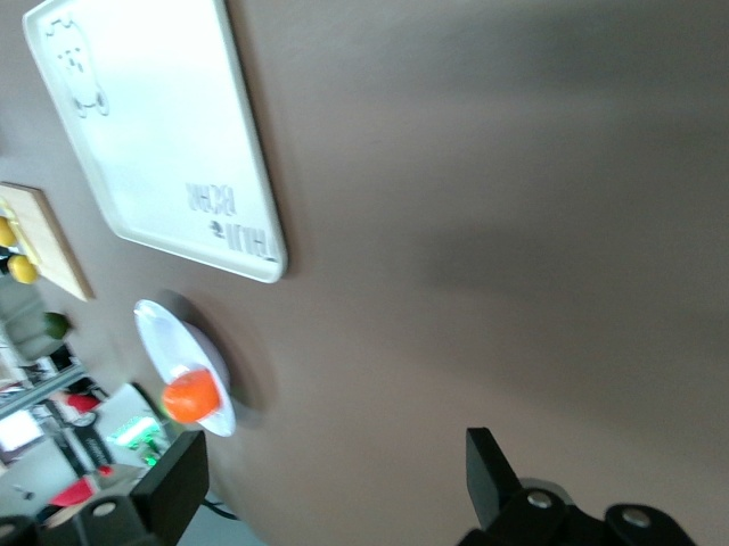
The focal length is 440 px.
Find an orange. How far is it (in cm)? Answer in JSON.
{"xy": [190, 397], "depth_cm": 57.2}
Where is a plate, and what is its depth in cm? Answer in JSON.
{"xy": [178, 347], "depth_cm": 65.0}
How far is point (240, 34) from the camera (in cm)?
30.3
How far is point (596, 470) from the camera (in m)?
0.271
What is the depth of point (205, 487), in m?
0.145
